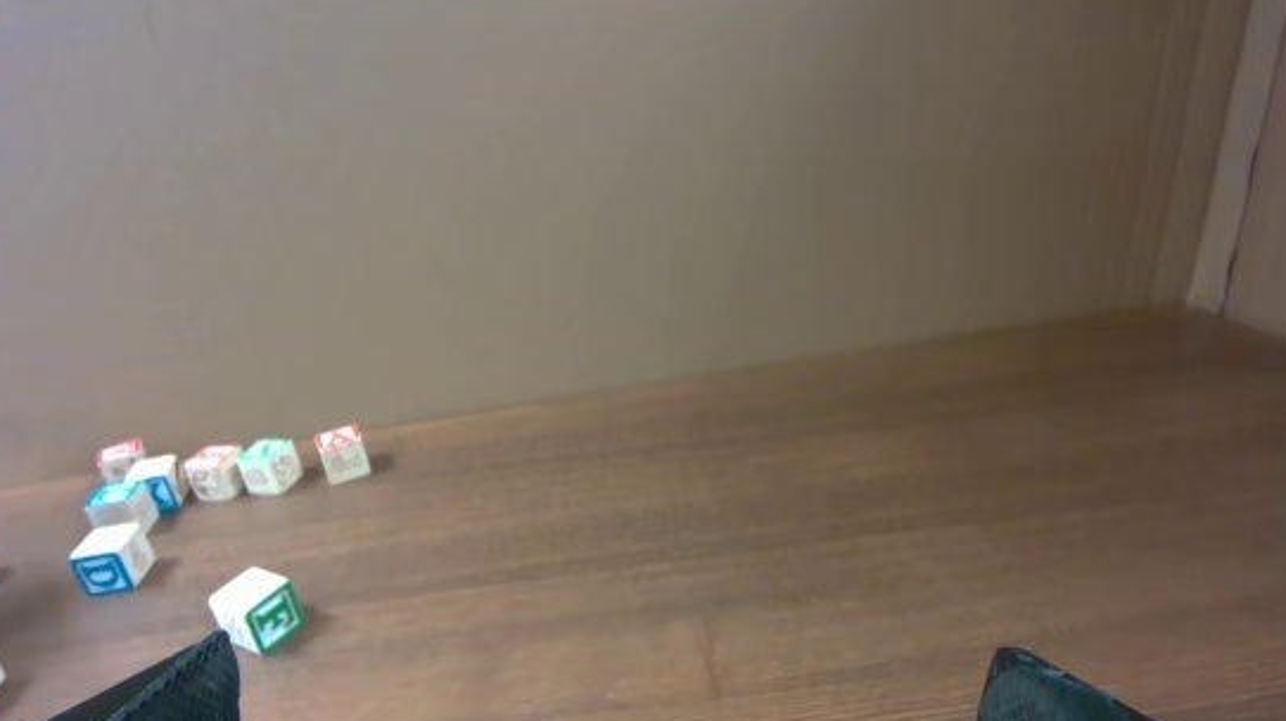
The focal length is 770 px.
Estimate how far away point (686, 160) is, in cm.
56.6
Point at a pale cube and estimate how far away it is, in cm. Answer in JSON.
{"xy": [255, 603], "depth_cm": 38.8}
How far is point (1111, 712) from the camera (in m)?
0.073
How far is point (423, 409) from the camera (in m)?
0.628
